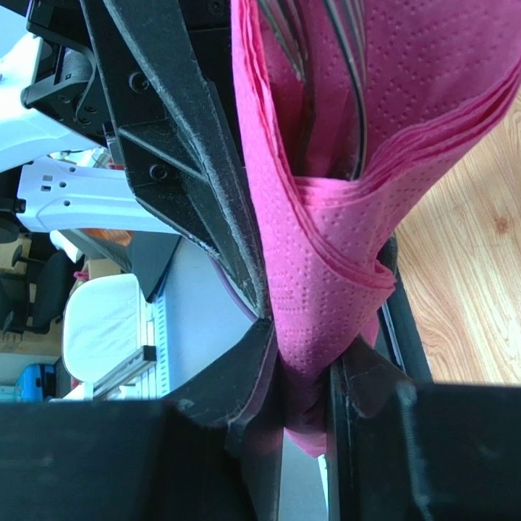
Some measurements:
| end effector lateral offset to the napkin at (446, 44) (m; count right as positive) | +0.021 |
